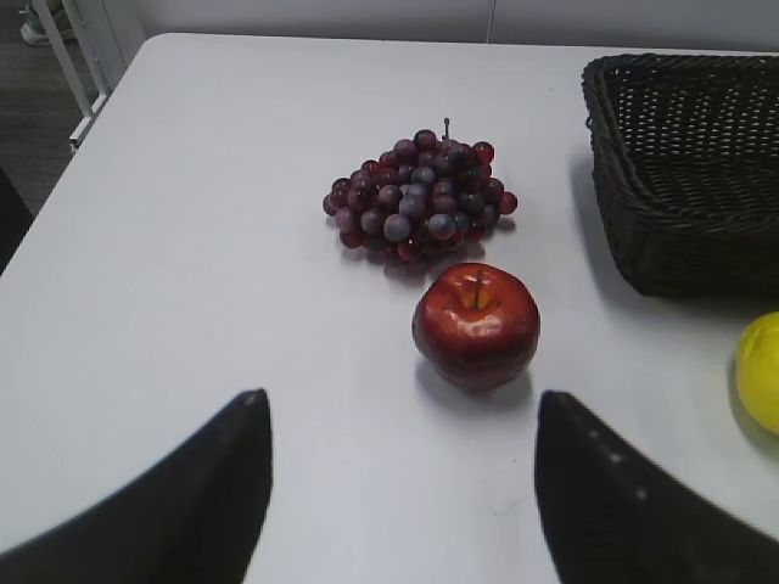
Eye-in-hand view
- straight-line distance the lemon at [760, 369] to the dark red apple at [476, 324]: 0.162 m
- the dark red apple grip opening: 0.068 m
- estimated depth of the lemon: 0.334 m
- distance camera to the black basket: 0.355 m
